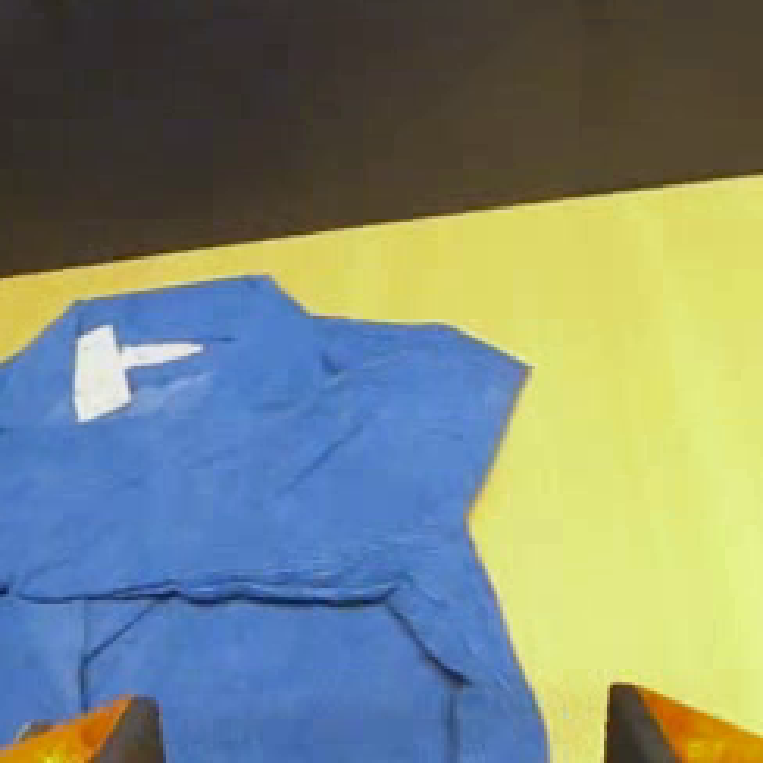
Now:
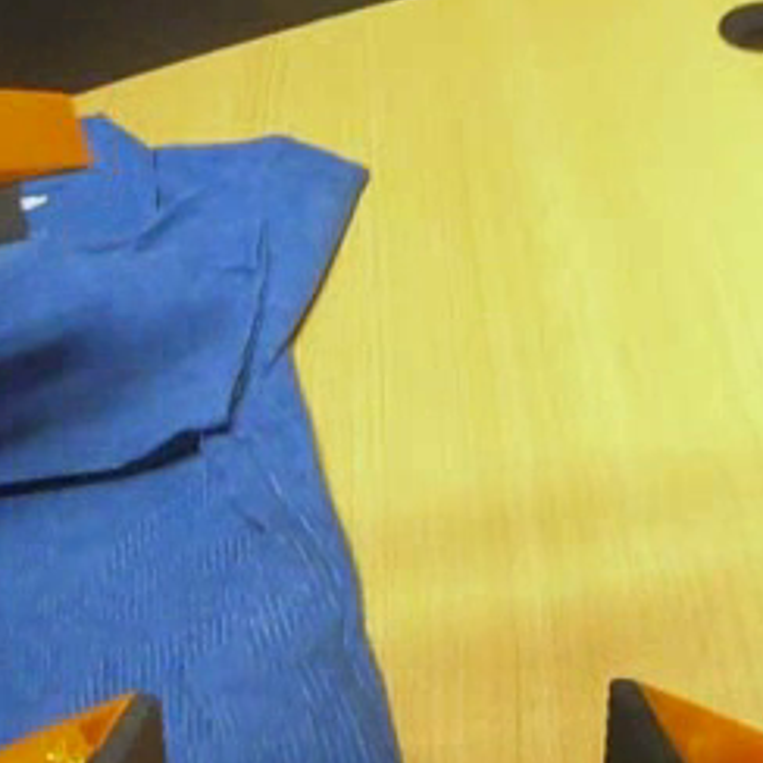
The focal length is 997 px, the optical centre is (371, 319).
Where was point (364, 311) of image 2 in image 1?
[530, 494]
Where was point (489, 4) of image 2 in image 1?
[631, 212]
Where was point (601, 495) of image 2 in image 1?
[749, 670]
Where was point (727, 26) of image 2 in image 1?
out of view
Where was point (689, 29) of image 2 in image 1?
out of view
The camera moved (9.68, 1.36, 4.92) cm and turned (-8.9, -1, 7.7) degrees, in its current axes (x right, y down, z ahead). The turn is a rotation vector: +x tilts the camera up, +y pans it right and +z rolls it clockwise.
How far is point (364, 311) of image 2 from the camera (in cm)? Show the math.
In image 1: (530, 494)
Lens distortion: too large to triangulate
Estimated depth ~ 43.2 cm
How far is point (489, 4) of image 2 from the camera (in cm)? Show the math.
In image 1: (631, 212)
Lens distortion: too large to triangulate
Estimated depth ~ 59.3 cm
